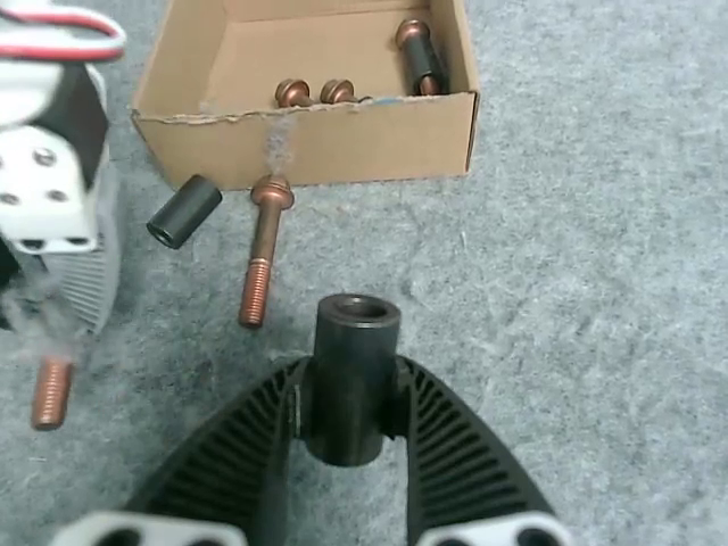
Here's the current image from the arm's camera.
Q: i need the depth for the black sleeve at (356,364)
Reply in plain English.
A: 10.6 cm, roughly.
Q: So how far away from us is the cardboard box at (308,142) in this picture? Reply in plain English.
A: Roughly 23.5 cm.
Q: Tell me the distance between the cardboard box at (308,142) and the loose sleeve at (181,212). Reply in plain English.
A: Somewhere around 6.8 cm.
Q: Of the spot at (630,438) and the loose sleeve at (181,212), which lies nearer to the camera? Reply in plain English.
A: The spot at (630,438) is closer to the camera.
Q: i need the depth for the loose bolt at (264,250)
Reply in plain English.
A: I'd say 23.0 cm.
